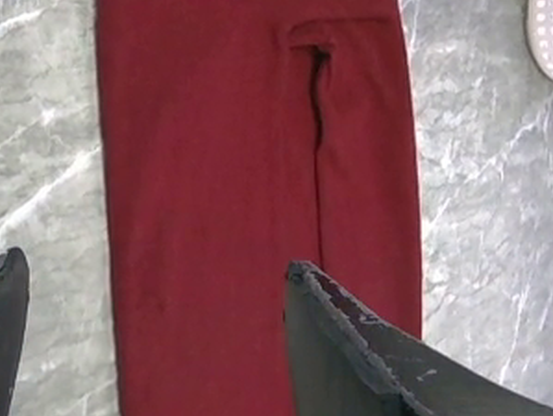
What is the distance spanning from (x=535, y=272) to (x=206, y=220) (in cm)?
40.0

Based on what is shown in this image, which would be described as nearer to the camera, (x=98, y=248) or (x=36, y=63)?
(x=36, y=63)

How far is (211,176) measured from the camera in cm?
38.0

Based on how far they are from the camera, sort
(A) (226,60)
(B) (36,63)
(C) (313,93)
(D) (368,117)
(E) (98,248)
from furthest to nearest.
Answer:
(D) (368,117) > (C) (313,93) > (A) (226,60) > (E) (98,248) > (B) (36,63)

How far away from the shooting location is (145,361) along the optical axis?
35.6cm

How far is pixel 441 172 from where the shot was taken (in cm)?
55.6

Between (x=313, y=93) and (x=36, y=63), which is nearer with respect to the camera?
(x=36, y=63)

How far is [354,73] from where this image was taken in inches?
18.33

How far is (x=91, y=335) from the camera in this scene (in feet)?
1.112

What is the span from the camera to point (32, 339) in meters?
0.317

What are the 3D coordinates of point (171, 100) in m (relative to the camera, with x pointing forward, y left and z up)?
(0.356, 0.053, 0.054)

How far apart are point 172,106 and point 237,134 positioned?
48mm

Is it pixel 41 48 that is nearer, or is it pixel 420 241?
pixel 41 48

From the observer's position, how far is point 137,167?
1.128 ft

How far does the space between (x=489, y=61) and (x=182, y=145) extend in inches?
13.15

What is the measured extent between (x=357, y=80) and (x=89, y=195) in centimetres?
20.6

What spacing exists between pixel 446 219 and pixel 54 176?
1.096 ft

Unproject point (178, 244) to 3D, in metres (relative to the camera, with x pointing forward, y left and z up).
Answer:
(0.367, 0.050, -0.019)

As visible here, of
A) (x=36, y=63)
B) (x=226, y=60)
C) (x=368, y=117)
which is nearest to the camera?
(x=36, y=63)

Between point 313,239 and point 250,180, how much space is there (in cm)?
6.7

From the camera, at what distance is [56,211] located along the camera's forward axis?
0.322 m

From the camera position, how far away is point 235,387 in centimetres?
40.3

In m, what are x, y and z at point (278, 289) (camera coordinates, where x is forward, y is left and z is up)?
(0.424, 0.000, -0.047)
